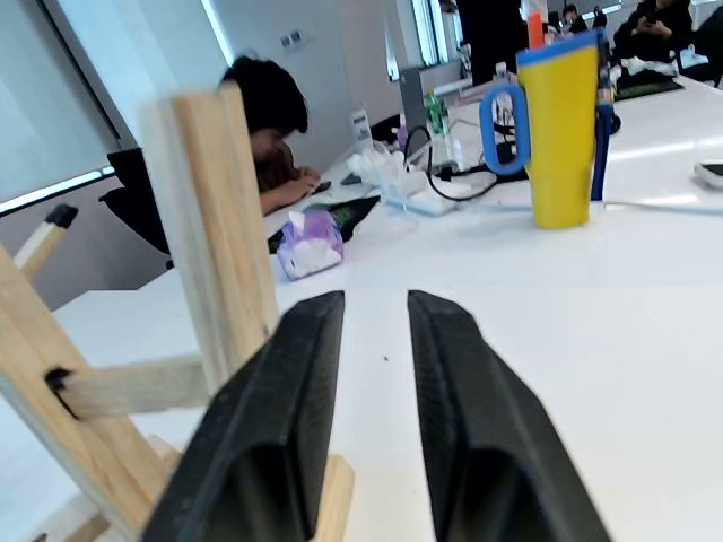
- Is the spot at 144,402 more in the foreground than the spot at 459,346? (yes/no)
= no
- Is the spot at 240,226 more in the foreground than the spot at 337,479? (yes/no)
= yes
- Is the spot at 613,212 more in the foreground than the spot at 688,451? (yes/no)
= no
- In this picture, how far from the camera is the spot at 288,258? In millimetres, please. Digits only.
= 555
- How far off is the spot at 144,402 from the spot at 688,451? In millimetres, please. Digits only.
= 288
- What distance is there between the spot at 240,226 and the spot at 288,258? In millimetres, please. Digits only.
= 439
